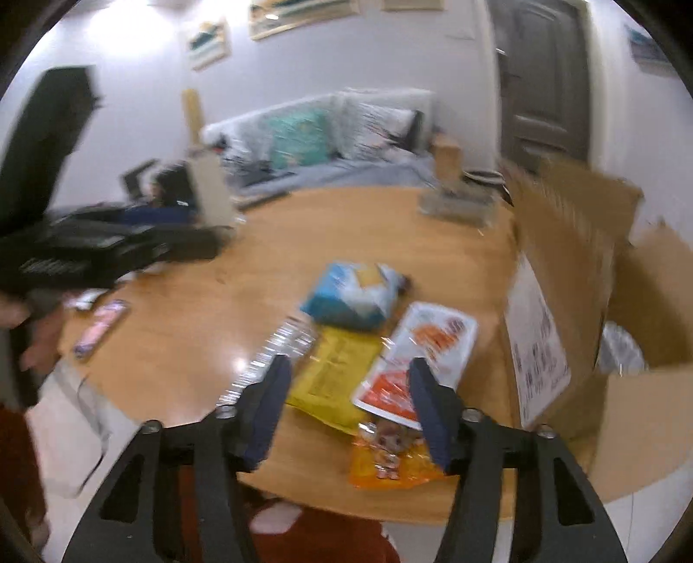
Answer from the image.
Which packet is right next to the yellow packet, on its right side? The white and red packet
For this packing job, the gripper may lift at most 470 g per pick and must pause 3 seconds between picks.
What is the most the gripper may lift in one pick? The gripper may lift at most 470 g per pick.
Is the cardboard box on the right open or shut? Open
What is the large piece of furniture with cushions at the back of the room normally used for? Sitting or lounging
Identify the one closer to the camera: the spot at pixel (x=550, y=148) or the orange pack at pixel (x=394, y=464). The orange pack at pixel (x=394, y=464).
